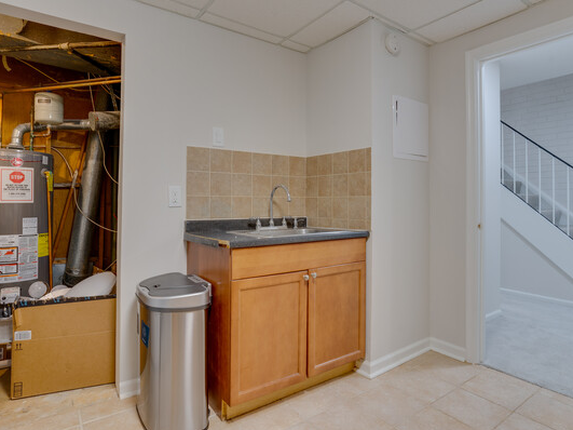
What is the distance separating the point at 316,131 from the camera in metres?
2.74

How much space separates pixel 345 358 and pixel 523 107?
461 centimetres

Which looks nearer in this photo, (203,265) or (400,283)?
(203,265)

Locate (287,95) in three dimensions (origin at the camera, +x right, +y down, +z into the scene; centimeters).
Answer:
(1, -93, 274)

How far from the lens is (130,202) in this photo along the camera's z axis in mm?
2087

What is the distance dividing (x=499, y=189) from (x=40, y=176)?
3.94m

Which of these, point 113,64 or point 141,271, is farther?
point 113,64

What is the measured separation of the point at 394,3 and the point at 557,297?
3.78 metres

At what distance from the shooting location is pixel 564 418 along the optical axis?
1.79 m

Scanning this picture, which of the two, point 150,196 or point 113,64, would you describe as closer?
point 150,196

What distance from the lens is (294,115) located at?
2.77m

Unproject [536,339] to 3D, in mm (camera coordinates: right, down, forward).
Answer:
(2057, 1022, 2866)

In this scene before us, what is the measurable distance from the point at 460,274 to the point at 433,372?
2.30ft

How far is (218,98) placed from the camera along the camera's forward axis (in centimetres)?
240

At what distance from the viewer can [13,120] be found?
292 centimetres

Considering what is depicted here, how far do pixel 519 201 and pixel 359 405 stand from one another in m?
3.59

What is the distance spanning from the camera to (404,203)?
8.33 feet

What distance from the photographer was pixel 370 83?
2.30 m

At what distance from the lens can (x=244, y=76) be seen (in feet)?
8.25

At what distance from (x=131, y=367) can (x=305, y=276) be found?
1162mm

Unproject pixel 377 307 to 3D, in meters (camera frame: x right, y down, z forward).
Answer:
(0.61, 0.62, 2.36)
